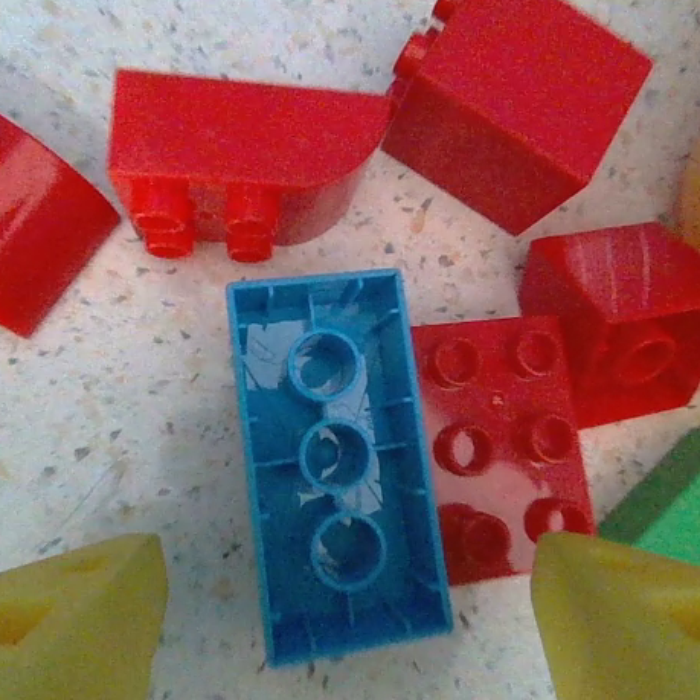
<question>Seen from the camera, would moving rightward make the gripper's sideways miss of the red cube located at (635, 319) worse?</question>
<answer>no</answer>
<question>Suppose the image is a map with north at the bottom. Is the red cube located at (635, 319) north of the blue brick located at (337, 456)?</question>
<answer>no</answer>
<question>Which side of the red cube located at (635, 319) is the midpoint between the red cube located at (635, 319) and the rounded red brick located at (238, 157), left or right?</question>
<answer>left</answer>
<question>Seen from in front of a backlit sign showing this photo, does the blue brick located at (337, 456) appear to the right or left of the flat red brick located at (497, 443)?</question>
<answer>left</answer>
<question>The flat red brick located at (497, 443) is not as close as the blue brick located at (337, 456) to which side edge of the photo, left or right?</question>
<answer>left</answer>
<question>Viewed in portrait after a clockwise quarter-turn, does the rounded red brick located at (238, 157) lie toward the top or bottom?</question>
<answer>top</answer>
